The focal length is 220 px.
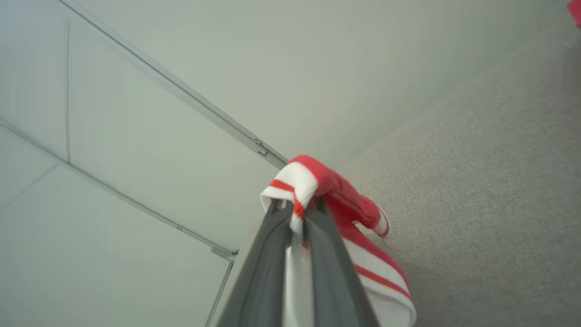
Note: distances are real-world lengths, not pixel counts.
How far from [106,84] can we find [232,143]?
461mm

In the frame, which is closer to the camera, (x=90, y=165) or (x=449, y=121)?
(x=449, y=121)

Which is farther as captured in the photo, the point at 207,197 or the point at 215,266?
the point at 215,266

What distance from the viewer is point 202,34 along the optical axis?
1.943 feet

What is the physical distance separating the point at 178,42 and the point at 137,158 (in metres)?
0.599

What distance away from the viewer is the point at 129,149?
942 mm

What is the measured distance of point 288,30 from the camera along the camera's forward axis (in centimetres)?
54.8

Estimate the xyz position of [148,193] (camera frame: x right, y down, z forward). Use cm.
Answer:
(-74.0, 16.1, 115.6)

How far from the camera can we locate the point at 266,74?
632mm

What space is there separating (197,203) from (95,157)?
1.695 feet

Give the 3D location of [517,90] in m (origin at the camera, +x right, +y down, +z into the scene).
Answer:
(0.246, -0.078, 0.234)

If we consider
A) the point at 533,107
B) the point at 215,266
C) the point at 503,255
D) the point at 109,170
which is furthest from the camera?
the point at 215,266

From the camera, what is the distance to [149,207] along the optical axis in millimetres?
1253

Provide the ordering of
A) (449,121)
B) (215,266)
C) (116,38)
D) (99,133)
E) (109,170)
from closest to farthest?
(449,121) → (116,38) → (99,133) → (109,170) → (215,266)

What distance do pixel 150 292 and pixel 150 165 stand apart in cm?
71.5

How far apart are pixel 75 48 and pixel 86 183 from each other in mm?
851

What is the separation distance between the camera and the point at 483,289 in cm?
16.3

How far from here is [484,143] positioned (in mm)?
232

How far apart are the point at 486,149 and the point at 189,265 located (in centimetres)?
149.3

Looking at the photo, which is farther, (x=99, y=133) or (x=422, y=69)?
(x=99, y=133)

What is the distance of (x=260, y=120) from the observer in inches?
29.01

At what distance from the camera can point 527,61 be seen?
0.245 meters

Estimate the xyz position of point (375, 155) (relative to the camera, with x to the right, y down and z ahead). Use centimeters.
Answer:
(14.3, -1.2, 38.0)
